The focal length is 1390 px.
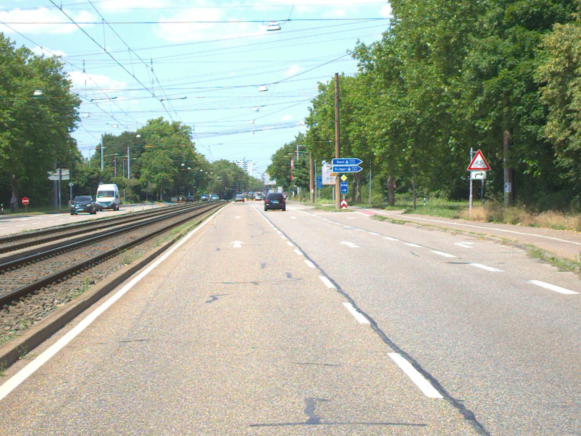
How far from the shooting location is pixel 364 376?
12.3 meters

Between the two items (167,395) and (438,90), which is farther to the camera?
(438,90)

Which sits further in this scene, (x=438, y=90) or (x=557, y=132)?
(x=438, y=90)

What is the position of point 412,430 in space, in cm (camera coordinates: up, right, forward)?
(-142, 82, 941)

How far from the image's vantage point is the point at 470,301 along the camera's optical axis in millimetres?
20573

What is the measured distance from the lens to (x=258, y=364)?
43.0 ft

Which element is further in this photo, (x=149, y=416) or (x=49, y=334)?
(x=49, y=334)

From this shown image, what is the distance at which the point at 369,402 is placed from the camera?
10.8 m

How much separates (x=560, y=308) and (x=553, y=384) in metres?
7.62

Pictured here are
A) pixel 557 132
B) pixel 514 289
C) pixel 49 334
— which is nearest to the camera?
pixel 49 334

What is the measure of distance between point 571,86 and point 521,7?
1061 cm

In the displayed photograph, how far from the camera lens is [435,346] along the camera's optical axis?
48.7 ft

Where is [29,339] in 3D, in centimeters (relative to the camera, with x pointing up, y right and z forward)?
(-125, -270, 1439)

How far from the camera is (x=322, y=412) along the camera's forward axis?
1016 cm

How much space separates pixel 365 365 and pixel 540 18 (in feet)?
140

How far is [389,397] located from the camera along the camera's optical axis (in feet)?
36.1

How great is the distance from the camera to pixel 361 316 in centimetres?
1812

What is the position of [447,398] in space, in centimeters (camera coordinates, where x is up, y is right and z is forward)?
(-139, 122, 1088)

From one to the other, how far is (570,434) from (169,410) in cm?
290

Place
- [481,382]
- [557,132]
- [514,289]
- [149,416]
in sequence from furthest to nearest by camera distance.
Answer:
[557,132]
[514,289]
[481,382]
[149,416]

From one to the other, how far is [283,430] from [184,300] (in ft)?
37.6

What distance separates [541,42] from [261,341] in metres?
40.0

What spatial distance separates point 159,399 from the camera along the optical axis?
35.5ft
